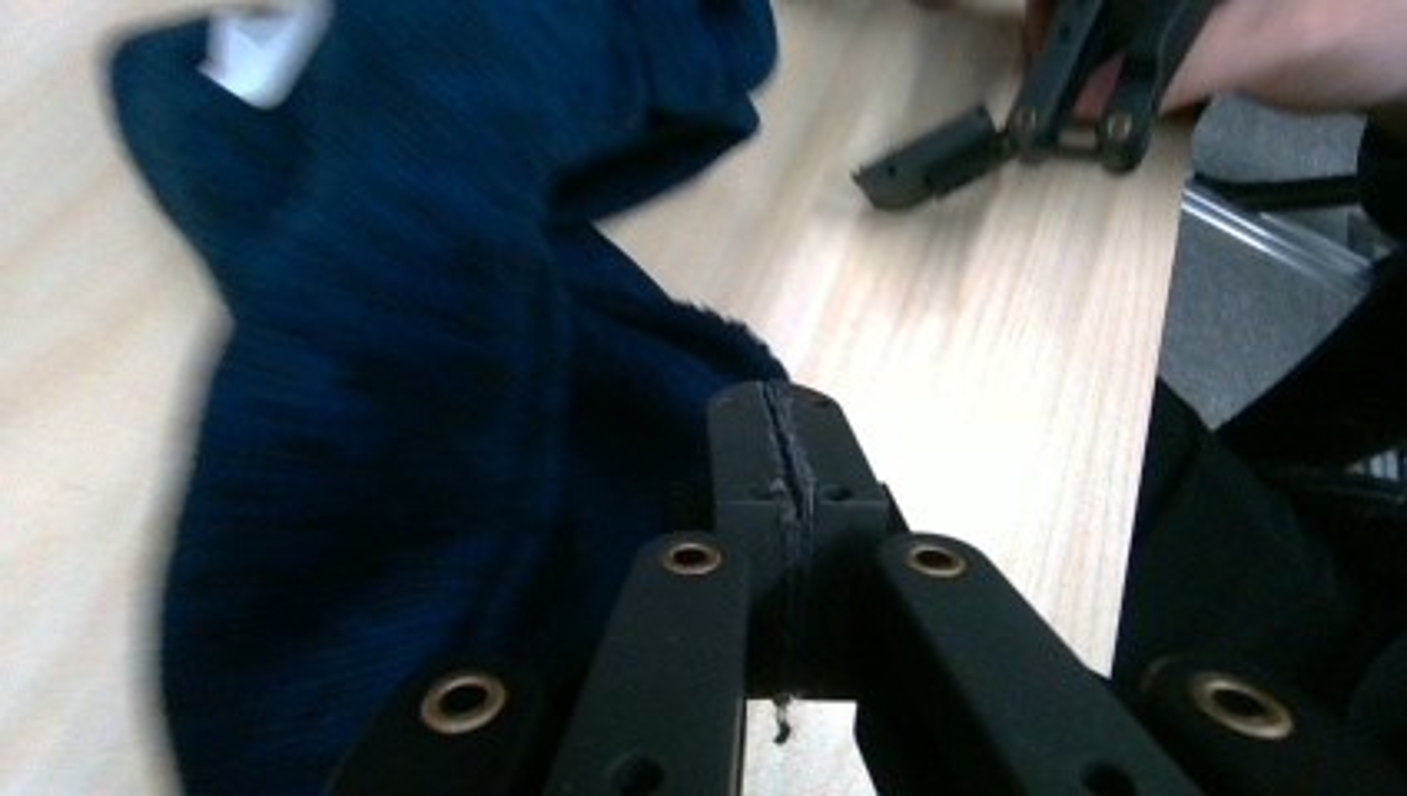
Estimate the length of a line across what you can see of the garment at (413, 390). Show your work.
Real size ≈ 13.5 cm
Edge pixels: (208, 408), (773, 359)
Apparent size = √((773 − 208)² + (408 − 359)²) = 567 px
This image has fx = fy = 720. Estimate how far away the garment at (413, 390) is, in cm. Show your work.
Depth = focal length × real size ÷ apparent size = 720 × 13.5 ÷ 567 = 17.1 cm
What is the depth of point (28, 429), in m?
0.158
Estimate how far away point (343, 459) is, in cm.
15.3
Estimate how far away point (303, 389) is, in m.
0.158
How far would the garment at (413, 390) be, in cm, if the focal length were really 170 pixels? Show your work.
Depth = focal length × real size ÷ apparent size = 170 × 13.5 ÷ 567 = 4.0 cm
